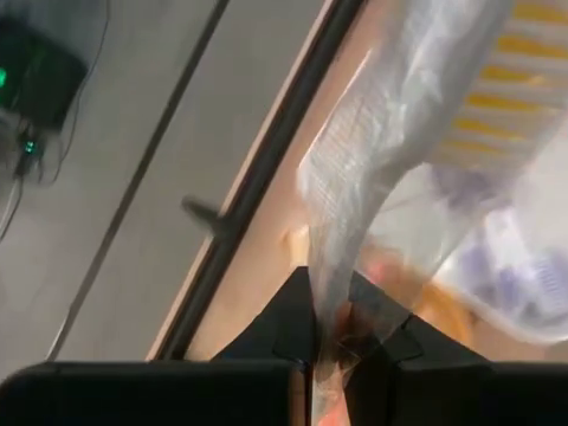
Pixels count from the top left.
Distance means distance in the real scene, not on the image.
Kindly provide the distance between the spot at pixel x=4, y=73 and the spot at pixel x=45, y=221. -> It comes to 3.0 feet.
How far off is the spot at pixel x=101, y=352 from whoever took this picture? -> Looks like 5.8 feet.
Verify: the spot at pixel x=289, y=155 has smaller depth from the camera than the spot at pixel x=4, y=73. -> yes
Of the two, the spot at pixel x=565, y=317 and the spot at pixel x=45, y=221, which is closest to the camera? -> The spot at pixel x=565, y=317 is nearer the lens.
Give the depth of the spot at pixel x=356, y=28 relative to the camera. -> I'd say 1.3 feet.
